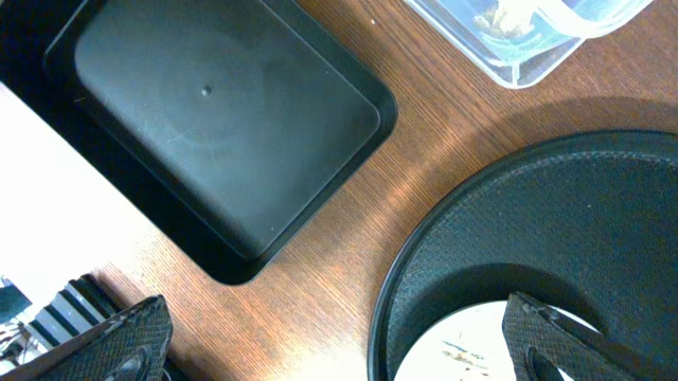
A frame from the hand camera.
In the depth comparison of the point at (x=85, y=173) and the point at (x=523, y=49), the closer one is the point at (x=523, y=49).
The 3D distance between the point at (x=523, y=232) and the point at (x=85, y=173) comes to 0.372 m.
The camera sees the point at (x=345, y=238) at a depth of 0.287 m.
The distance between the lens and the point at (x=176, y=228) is 0.271 m.
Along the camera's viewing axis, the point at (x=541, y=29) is 0.253 m out.
